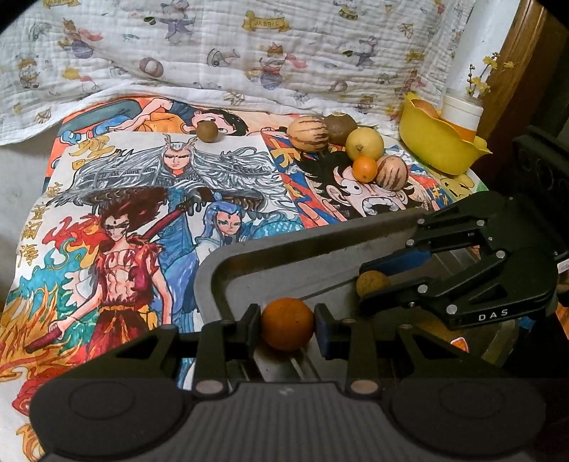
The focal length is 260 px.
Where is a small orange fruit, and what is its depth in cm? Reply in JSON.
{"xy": [287, 321], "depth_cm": 14.2}
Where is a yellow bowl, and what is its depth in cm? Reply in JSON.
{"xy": [433, 140], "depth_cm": 39.2}
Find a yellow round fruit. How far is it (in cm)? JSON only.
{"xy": [364, 141], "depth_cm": 31.8}
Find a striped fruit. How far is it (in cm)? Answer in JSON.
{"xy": [307, 132], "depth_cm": 30.6}
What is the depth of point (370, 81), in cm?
40.7
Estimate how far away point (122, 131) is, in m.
0.252
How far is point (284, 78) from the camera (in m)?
0.354
